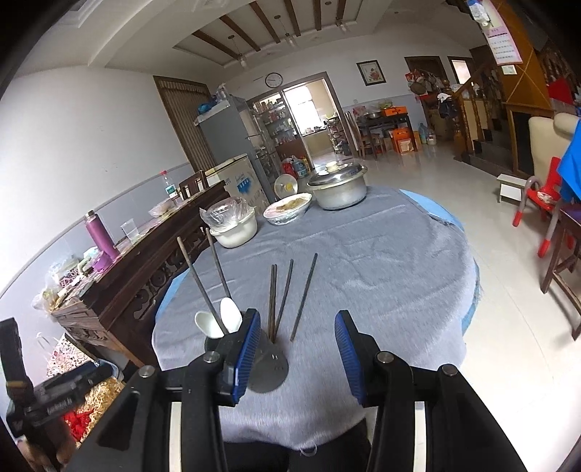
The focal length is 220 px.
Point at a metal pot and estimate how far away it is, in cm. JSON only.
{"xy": [340, 187], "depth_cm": 64.8}
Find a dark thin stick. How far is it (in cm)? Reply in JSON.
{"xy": [299, 313], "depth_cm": 38.6}
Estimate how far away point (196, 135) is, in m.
2.660
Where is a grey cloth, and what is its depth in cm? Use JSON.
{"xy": [390, 264], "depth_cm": 40.1}
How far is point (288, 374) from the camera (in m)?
0.290
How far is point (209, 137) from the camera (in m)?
2.778
